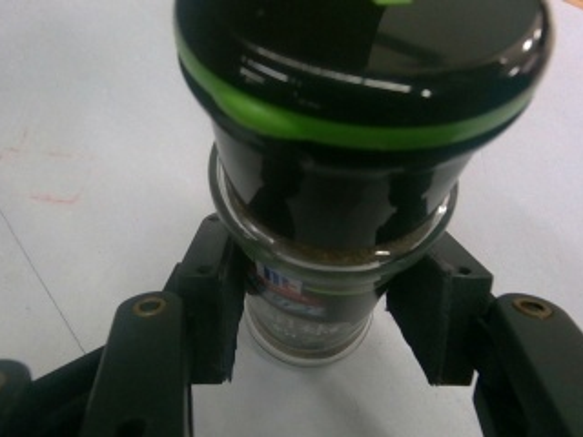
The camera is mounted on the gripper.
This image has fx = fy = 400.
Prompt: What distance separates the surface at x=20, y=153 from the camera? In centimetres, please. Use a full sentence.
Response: From the lens, the surface at x=20, y=153 is about 16.6 cm away.

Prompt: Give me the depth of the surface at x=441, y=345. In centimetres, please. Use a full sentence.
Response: The depth at the surface at x=441, y=345 is 7.1 cm.

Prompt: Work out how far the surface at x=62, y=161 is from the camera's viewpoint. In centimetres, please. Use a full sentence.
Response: The surface at x=62, y=161 has a depth from the camera of 16.5 cm.

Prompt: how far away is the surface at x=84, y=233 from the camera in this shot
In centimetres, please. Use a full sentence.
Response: The surface at x=84, y=233 appears at a camera distance of 14.7 cm.

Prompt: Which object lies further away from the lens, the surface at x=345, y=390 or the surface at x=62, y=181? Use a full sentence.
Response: Between the surface at x=345, y=390 and the surface at x=62, y=181, the more distant from the lens is the surface at x=62, y=181.

